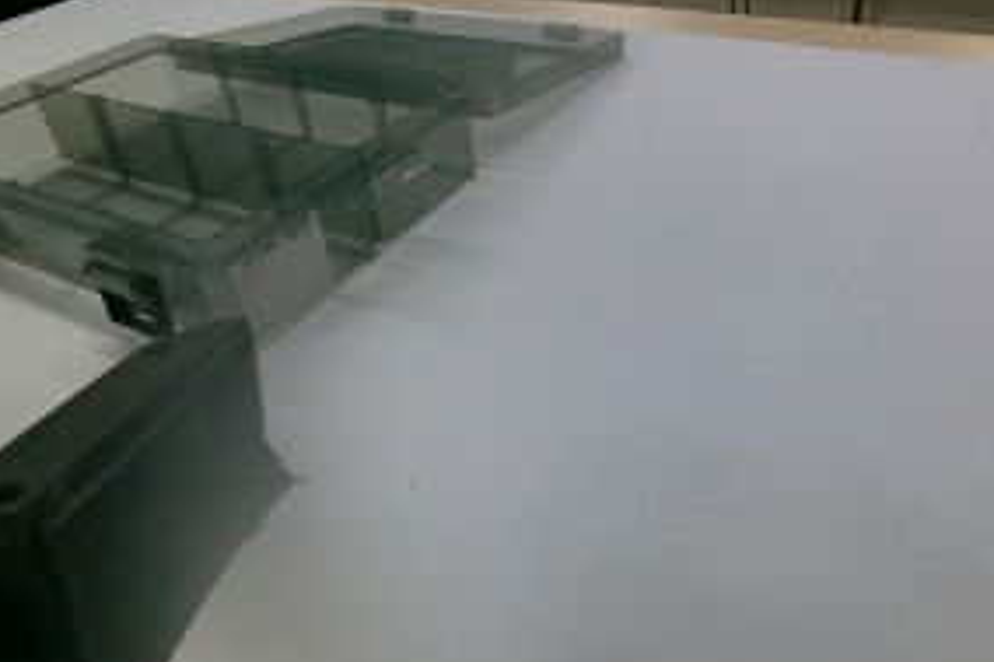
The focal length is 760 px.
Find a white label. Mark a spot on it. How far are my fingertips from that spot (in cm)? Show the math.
Where the fingertips would meet: at (622, 337), depth ≈ 11.2 cm
White label: at (281, 274), depth ≈ 23.2 cm
Forward = object depth − fingertip depth = 23.2 − 11.2 = 12.0 cm
Right of the fingertips ≈ -9.5 cm
Down from the fingertips ≈ -1.2 cm
Straight-line distance = √(forward² + right² + down²) = √(12.0² + (-9.5)² + (-1.2)²) = 15.4 cm
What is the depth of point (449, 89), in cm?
28.8
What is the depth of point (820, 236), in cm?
26.0
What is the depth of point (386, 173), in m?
0.26
